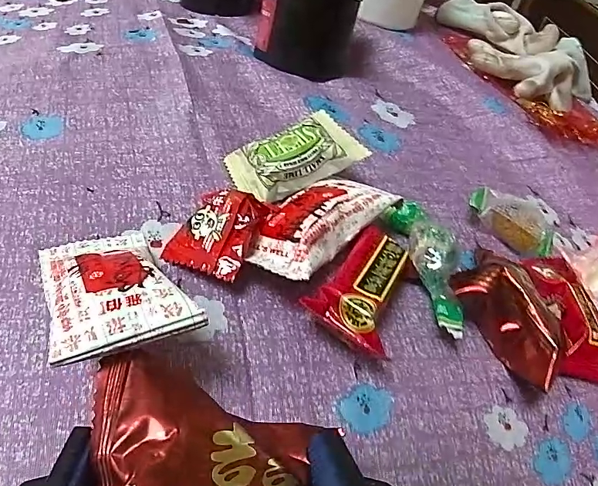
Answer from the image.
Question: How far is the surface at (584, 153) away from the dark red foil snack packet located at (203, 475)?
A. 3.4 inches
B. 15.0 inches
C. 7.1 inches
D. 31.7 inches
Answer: B

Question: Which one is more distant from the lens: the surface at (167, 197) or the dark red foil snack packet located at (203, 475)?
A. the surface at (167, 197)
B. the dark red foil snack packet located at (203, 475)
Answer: A

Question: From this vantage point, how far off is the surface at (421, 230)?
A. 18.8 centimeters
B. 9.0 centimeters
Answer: A

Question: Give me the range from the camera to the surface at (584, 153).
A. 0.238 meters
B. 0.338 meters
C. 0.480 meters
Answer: B

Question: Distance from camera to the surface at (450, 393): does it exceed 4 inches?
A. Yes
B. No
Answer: A

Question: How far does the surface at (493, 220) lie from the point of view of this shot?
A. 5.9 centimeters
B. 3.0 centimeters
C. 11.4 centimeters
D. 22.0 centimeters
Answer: D

